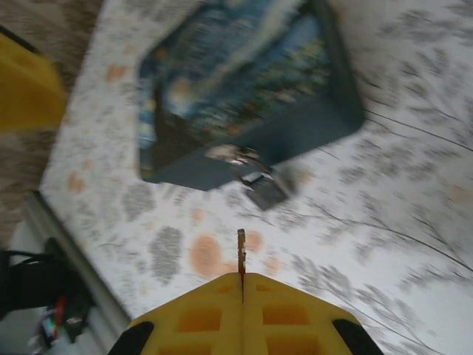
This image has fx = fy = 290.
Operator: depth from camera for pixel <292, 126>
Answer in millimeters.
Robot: approx. 177 mm
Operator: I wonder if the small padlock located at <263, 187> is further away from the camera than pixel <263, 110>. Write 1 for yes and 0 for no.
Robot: 1
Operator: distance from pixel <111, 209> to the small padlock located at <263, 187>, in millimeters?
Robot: approx. 275 mm
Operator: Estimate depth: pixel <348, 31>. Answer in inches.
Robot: approx. 9.0 in
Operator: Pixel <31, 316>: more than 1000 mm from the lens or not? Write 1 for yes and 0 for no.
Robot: 0
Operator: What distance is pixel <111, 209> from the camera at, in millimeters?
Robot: approx. 404 mm
